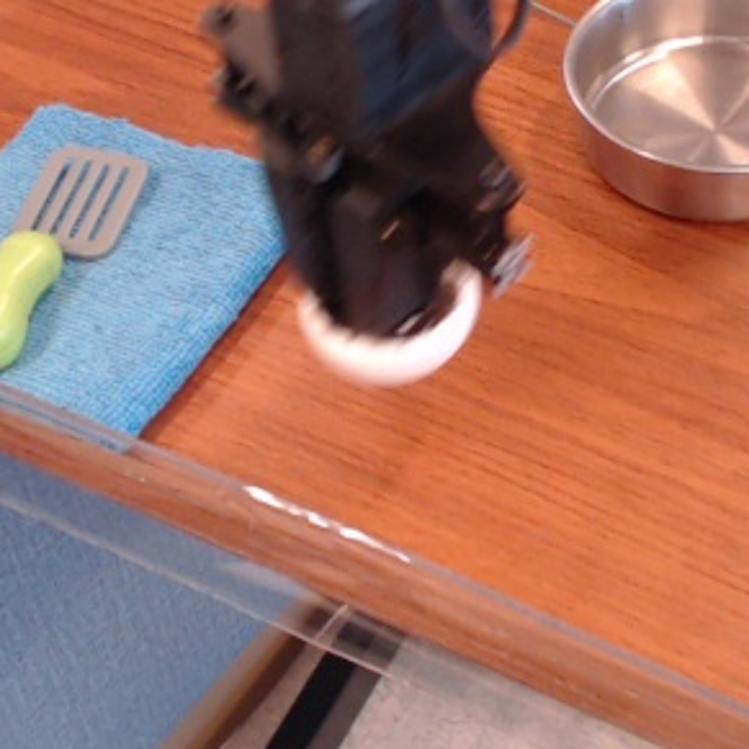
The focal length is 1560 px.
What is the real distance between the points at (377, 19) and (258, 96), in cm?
6.6
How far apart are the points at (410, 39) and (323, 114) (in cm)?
2.7
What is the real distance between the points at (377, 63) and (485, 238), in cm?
4.6
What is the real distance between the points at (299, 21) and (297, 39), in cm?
0.6
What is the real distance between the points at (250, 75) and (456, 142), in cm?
7.5
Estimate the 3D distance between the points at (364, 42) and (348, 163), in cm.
4.5
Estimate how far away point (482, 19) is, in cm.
35.9
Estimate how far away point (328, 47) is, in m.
0.335
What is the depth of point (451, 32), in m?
0.353
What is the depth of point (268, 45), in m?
0.373
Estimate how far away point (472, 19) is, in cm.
35.6
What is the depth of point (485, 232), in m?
0.348
